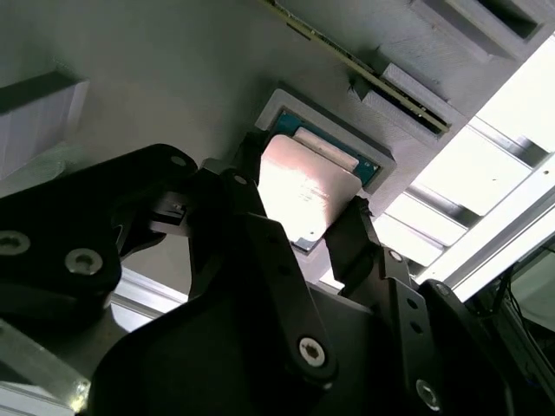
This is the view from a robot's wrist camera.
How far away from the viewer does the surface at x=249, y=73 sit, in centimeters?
Around 13.5 centimeters.
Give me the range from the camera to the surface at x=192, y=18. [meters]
The camera is 0.126 meters from the surface at x=192, y=18.
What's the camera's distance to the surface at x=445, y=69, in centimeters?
I'd say 12.9 centimeters.
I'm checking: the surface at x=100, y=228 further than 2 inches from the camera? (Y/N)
Y
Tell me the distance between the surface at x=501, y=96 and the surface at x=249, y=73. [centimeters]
That's roughly 10.3 centimeters.
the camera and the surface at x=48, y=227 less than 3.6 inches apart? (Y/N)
Y
